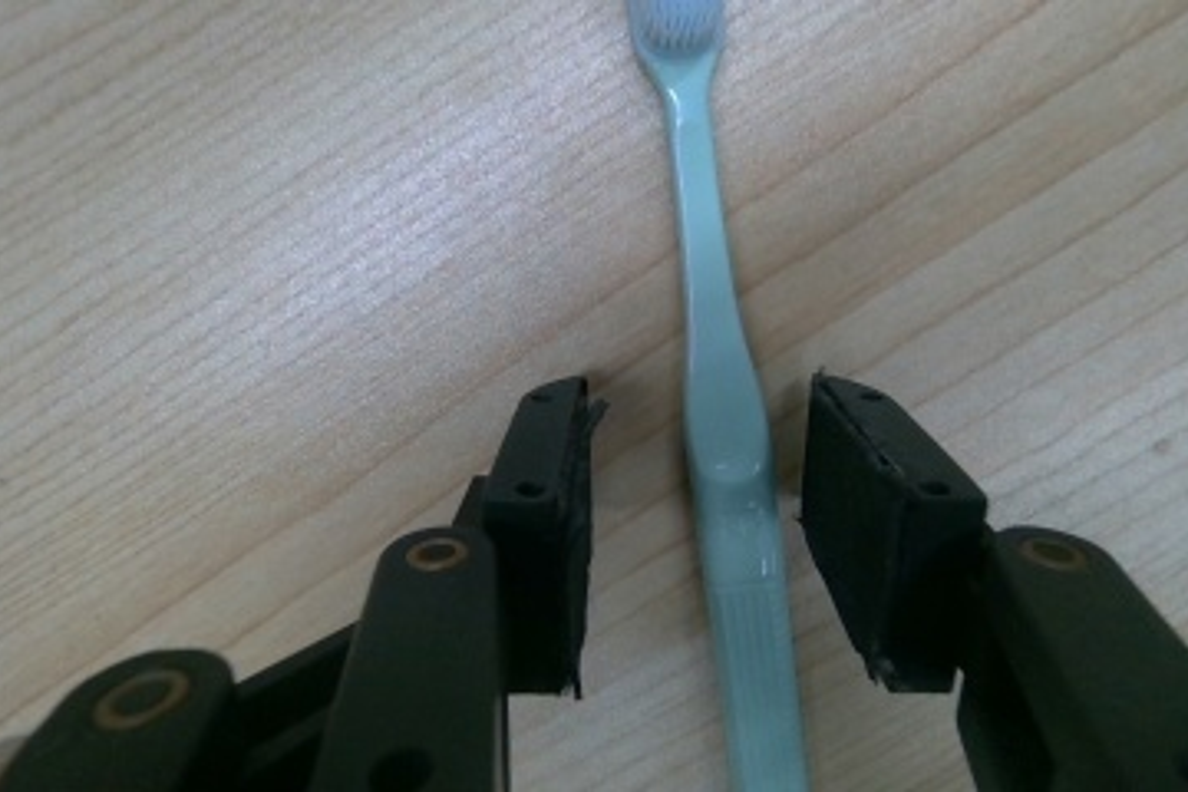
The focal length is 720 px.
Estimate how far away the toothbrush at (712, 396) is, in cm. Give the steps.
Real size ≈ 1.2 cm
Edges: (683, 399), (762, 391)
Size in the image = √((762 − 683)² + (399 − 391)²) = 79 px
Depth = focal length × real size ÷ size in the image = 720 × 1.2 ÷ 79 = 10.9 cm
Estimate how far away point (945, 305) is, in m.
0.106
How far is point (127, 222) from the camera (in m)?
0.106
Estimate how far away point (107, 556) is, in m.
0.118
